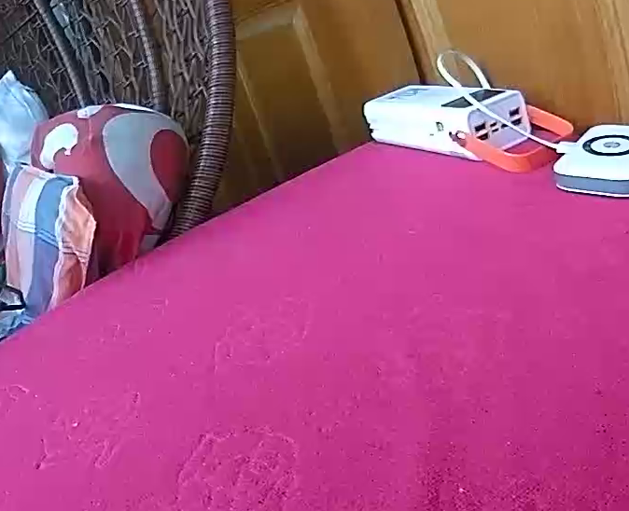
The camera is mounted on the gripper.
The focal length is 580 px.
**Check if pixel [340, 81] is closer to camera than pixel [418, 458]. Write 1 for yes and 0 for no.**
0

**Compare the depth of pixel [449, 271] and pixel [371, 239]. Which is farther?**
Pixel [371, 239]

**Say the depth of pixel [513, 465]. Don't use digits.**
Eighteen centimetres

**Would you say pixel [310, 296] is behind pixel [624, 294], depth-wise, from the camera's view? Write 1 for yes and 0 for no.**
1

